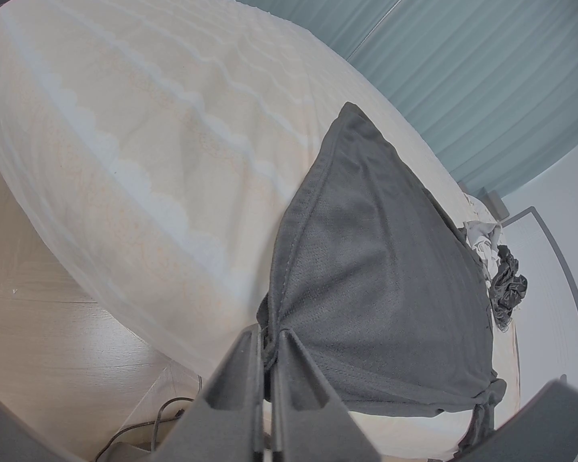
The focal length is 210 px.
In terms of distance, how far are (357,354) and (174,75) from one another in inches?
10.13

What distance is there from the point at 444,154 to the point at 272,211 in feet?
6.141

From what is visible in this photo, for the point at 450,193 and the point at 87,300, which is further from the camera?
the point at 450,193

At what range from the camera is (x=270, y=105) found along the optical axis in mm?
192

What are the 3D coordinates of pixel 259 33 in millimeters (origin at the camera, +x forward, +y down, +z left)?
(323, -407, 49)

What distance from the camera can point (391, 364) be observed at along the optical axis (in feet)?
0.467

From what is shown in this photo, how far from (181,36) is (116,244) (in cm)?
25.7

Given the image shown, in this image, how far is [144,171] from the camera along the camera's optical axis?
94 mm

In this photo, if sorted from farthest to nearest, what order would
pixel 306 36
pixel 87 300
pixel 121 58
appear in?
pixel 306 36
pixel 87 300
pixel 121 58

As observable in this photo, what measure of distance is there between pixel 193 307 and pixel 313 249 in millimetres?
83

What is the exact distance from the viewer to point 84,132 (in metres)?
0.079

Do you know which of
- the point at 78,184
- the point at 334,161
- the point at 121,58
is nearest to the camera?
the point at 78,184

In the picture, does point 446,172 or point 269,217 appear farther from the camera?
point 446,172

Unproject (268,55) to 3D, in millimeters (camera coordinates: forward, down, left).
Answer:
(269, -281, 26)

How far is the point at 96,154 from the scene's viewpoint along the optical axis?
0.082 m

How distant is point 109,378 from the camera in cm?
27.5

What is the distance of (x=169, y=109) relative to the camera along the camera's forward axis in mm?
116

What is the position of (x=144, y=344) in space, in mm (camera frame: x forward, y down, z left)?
(355, 252, 305)

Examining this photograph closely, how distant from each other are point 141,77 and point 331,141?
0.650 ft

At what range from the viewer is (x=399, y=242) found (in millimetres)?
228

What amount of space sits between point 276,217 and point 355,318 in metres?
0.090

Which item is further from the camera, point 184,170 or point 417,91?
point 417,91

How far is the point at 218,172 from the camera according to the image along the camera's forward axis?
4.74 inches
